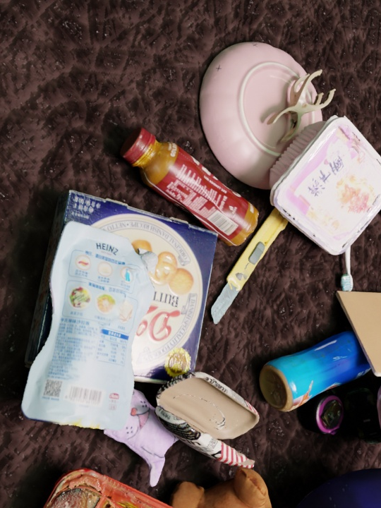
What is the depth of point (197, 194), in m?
0.715
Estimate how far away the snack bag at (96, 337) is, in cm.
63.1
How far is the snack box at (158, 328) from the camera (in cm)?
69.7
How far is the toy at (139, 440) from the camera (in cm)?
69.7
